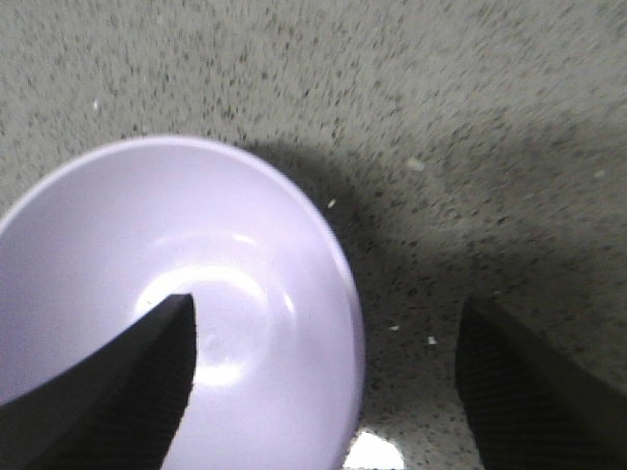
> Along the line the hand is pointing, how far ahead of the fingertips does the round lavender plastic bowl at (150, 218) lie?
Something like 76 mm.
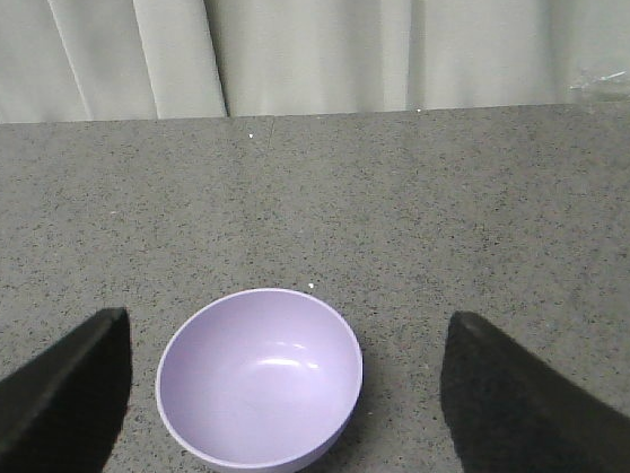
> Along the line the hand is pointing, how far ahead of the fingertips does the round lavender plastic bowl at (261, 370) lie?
Something like 240 mm.
